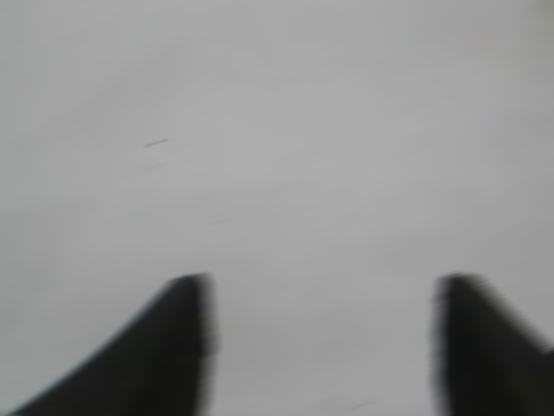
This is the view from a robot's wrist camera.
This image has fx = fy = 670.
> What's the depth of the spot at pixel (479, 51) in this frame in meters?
0.460 m from the camera.
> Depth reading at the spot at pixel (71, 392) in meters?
Maybe 0.085 m.
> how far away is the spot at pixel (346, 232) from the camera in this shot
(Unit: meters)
The camera is 0.387 m from the spot at pixel (346, 232).
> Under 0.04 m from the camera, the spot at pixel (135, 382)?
No.
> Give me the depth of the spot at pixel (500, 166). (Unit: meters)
It's 0.401 m away.
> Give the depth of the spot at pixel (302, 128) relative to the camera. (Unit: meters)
It's about 0.435 m away.
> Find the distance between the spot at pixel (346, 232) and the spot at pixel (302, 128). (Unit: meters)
I'd say 0.085 m.
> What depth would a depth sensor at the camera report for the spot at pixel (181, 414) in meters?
Somewhere near 0.108 m.
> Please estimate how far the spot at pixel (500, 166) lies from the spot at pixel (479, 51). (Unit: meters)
Estimated: 0.104 m.
